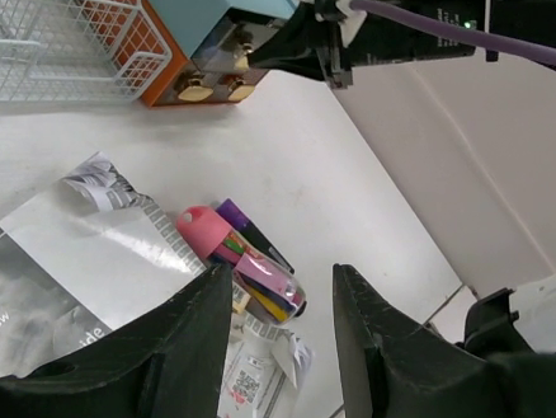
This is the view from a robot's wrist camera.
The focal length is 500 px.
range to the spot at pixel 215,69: 539 mm
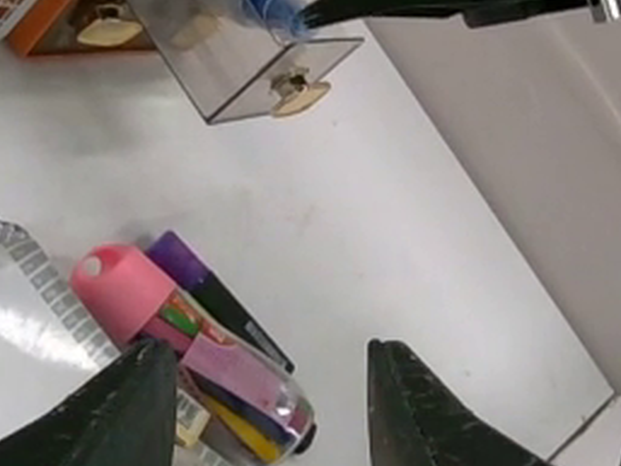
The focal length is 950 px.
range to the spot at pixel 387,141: 822 mm
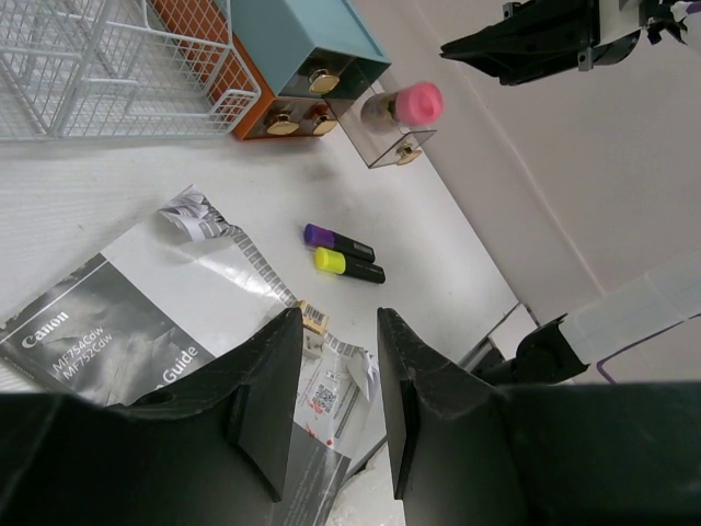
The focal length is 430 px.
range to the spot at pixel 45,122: 345 mm
